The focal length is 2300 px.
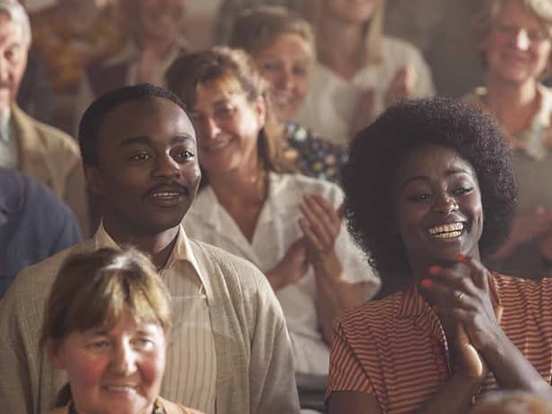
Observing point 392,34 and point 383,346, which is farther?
point 392,34

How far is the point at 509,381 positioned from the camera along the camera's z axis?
394 centimetres

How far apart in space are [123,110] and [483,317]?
2.79 feet

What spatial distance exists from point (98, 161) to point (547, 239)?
2178 mm

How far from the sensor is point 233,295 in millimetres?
4376

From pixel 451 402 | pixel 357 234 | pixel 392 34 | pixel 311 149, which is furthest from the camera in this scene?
pixel 392 34

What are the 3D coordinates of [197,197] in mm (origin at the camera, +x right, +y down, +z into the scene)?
(-188, -24, 5480)

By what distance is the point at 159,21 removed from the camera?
7.22 m

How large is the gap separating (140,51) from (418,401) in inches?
129

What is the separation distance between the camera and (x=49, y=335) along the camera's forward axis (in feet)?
12.4

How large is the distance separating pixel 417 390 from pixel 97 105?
86cm

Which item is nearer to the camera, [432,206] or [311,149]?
[432,206]

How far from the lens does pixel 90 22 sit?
743cm

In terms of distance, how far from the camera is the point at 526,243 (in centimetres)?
630

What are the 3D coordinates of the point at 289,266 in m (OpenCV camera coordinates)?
(0.03, 0.14, 5.52)

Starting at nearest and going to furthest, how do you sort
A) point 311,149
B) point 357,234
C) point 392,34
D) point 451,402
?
point 451,402 → point 357,234 → point 311,149 → point 392,34

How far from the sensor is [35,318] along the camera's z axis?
4.23 metres

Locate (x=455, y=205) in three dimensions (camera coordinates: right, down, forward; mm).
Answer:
(334, -3, 4269)

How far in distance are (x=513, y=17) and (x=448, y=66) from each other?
2.71 feet

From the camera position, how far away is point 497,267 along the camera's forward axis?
6.27 meters

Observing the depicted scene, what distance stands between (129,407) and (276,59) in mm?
2865

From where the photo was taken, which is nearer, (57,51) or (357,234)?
(357,234)

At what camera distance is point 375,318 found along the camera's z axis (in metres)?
4.29
